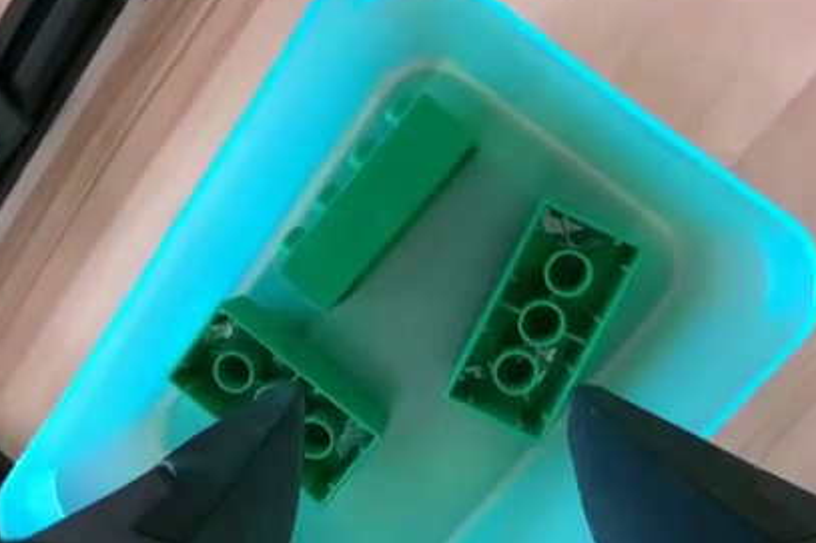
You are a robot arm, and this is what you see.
> Planning a pinch grasp: is the green block @ column 566, row 279 narrower than the 0.6 inches finger gap? Answer in JSON.
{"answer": false}
> What's the real length of the green block @ column 566, row 279, longest dimension in inches? Answer in JSON.
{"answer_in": 2.6}
